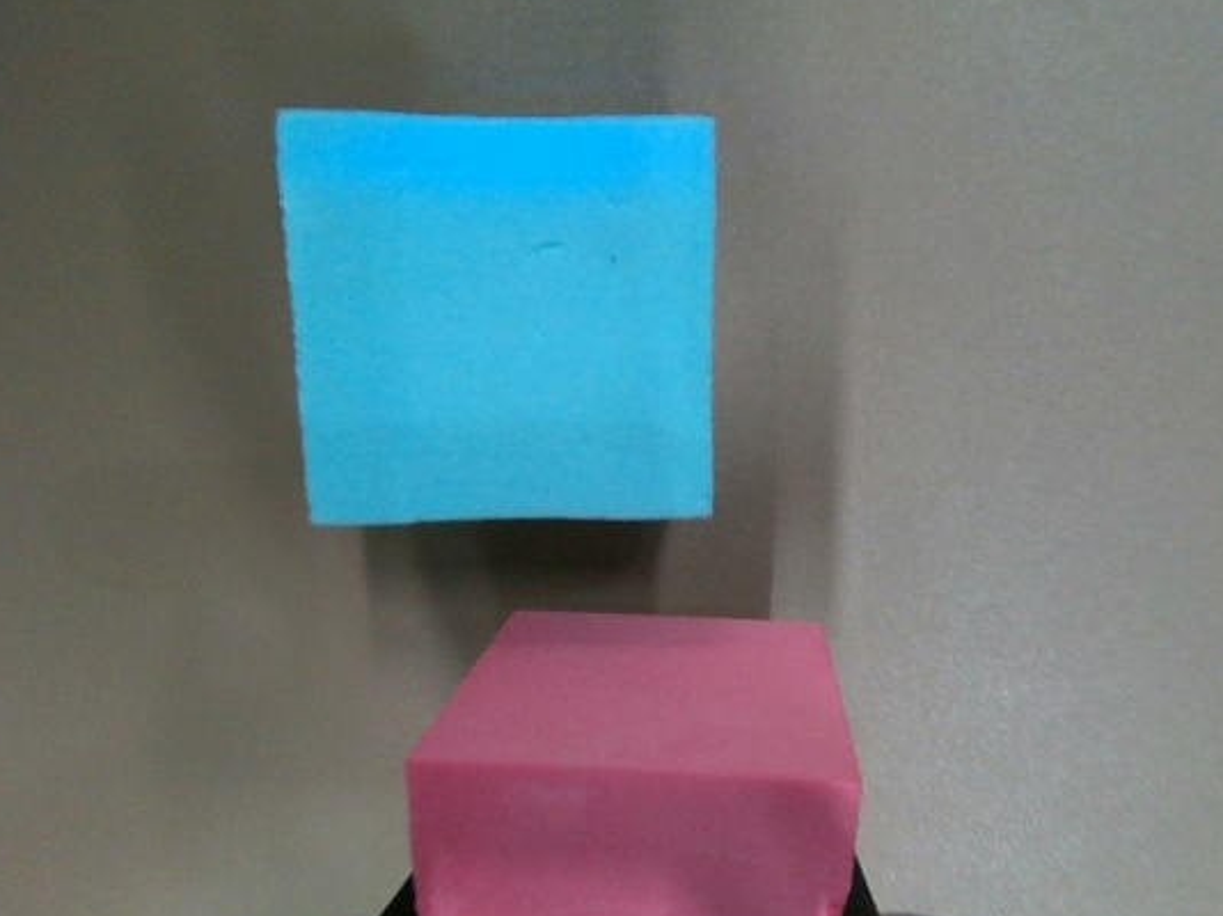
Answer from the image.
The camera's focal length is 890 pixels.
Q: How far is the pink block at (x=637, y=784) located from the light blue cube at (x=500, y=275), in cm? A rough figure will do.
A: ~7 centimeters
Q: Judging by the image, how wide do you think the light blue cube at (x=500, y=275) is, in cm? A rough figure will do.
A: ~6 centimeters
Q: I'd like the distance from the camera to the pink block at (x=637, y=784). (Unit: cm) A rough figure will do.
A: ~11 centimeters
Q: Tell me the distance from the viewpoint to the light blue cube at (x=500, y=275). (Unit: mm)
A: ~128 millimeters
